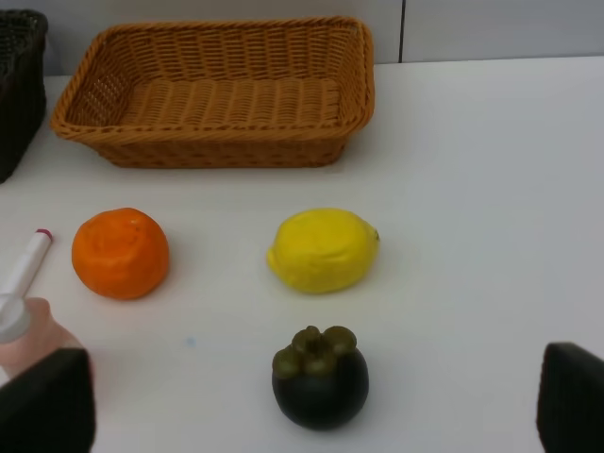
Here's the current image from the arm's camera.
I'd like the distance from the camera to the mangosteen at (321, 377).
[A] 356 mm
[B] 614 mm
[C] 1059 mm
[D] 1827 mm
A
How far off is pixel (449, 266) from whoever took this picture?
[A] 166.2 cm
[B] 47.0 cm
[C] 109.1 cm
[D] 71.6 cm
B
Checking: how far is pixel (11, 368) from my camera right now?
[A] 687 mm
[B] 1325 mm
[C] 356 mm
C
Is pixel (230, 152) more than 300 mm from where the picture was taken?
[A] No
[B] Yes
B
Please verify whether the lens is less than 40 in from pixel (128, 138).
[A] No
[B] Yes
B
